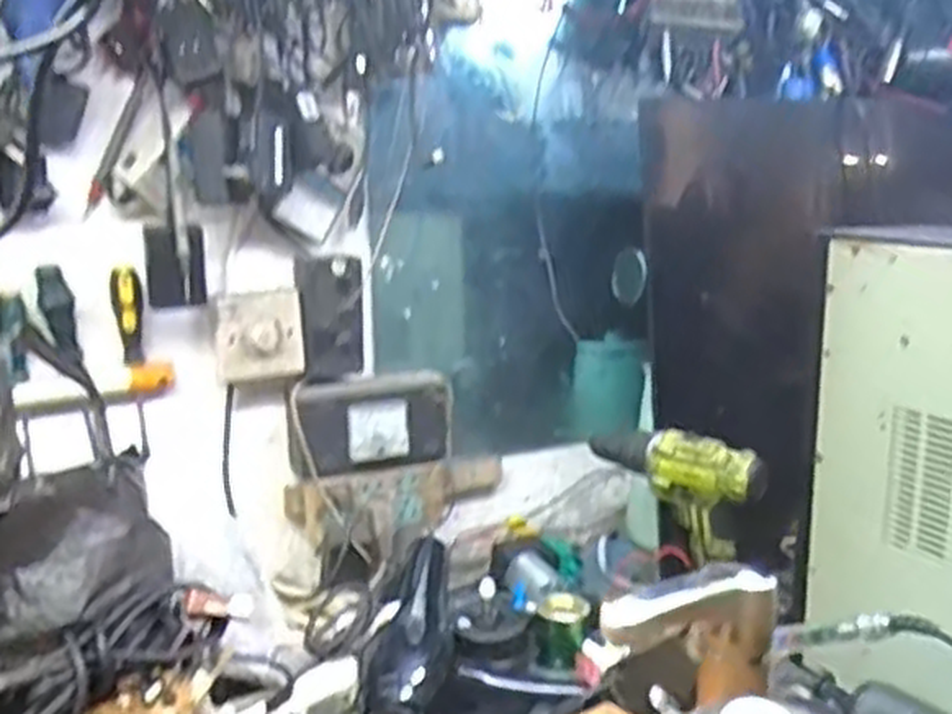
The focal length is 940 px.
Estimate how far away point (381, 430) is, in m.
1.030
